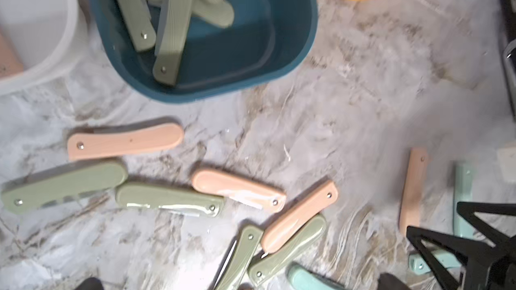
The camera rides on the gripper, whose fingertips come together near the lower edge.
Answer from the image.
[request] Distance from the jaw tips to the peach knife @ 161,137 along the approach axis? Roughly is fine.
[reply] 16 centimeters.
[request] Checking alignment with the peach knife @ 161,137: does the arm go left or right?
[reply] Left.
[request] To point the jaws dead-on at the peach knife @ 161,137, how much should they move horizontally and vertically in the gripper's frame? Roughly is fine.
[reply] Left by 7 centimeters and down by 3 centimeters.
